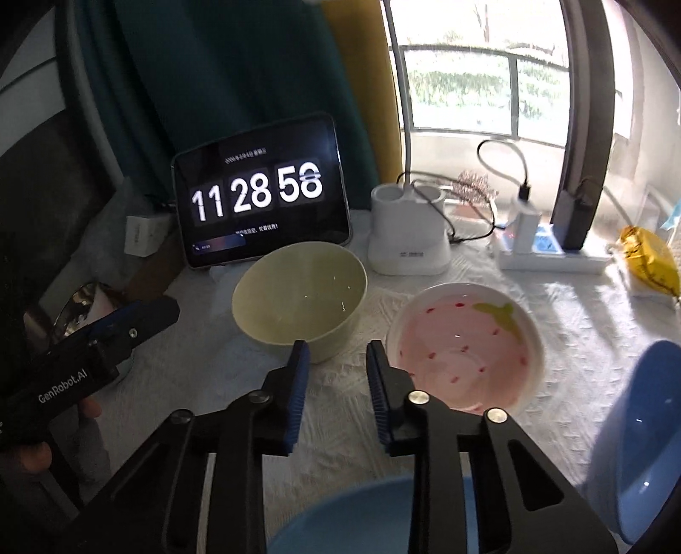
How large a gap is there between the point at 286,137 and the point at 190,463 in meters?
0.338

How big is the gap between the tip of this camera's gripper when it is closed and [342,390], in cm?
9.9

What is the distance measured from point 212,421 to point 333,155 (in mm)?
307

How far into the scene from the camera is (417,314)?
7.90 inches

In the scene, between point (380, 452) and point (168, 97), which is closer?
point (380, 452)

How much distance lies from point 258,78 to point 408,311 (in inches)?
12.95

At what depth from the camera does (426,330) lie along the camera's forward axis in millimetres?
207

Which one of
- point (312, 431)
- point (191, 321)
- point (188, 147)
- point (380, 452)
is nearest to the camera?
point (380, 452)

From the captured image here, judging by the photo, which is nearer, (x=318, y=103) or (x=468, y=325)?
(x=468, y=325)

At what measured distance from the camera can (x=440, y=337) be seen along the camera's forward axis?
0.694ft

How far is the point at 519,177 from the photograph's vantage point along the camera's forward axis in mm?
1351

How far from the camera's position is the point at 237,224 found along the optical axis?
0.330 m

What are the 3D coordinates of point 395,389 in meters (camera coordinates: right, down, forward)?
(0.021, 0.039, 0.085)

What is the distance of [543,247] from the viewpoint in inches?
9.71

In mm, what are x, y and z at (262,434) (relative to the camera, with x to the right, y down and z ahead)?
(-22, 46, 66)

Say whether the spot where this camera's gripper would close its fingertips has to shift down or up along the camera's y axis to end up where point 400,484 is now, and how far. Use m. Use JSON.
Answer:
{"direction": "down", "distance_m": 0.091}

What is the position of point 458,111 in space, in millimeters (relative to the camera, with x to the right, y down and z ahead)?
(803, -1102, 1333)

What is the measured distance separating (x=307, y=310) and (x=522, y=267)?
10.21 inches

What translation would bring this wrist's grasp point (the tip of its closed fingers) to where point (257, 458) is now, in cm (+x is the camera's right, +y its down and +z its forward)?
(-2.3, 1.4, -7.1)

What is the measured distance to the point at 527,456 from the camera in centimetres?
4.6

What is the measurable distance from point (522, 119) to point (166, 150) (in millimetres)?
1939

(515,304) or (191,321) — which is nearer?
(515,304)

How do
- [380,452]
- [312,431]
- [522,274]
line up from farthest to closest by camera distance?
[522,274] → [312,431] → [380,452]

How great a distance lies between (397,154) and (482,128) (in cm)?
161.9

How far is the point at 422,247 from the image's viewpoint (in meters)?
0.305

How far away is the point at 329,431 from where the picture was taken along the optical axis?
0.185 meters

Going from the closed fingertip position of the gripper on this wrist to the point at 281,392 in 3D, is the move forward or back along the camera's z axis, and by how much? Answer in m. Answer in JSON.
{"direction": "back", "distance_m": 0.046}
